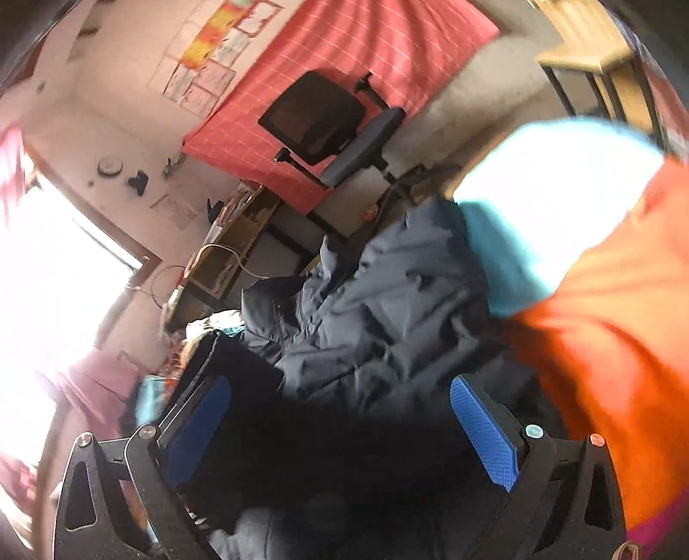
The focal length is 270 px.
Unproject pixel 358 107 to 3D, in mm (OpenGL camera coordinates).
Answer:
(98, 1007, -1115)

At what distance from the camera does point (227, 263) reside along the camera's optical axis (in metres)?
1.02

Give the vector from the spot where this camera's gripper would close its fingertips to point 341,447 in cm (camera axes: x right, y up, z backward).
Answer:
(0.0, -6.6, -3.7)

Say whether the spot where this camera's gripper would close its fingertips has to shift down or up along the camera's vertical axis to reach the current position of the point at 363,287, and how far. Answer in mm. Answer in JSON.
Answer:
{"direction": "up", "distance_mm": 50}

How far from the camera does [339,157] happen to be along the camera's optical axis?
1.13 metres

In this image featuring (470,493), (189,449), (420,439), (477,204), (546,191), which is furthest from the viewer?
(477,204)

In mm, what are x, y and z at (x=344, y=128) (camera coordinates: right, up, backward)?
(29, 911, -1194)

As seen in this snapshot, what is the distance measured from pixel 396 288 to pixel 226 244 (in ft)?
3.32

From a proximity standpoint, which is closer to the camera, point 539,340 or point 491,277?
point 539,340

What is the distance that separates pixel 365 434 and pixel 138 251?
4.737 ft

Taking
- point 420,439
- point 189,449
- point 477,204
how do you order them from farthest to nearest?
point 477,204 > point 420,439 > point 189,449

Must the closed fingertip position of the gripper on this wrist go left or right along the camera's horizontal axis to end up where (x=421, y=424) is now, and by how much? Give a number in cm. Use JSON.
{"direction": "right", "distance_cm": 5.0}

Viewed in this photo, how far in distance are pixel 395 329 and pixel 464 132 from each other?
1.62 meters

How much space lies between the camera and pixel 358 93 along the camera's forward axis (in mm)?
1077

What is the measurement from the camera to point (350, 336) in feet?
0.77

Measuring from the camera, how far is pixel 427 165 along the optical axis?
56.44 inches

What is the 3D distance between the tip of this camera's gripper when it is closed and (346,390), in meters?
0.08

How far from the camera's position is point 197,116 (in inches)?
50.09

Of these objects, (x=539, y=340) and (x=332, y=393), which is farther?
(x=332, y=393)

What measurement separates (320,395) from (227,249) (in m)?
0.97

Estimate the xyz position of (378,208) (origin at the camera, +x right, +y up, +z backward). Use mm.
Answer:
(253, 590, -1621)

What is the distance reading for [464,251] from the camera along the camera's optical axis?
20.3 centimetres

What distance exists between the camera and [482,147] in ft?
3.69

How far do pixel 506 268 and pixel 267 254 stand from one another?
1.68 meters

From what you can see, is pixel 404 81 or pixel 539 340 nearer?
pixel 539 340

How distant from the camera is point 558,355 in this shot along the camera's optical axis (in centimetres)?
12.6

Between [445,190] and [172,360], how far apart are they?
145.2 cm
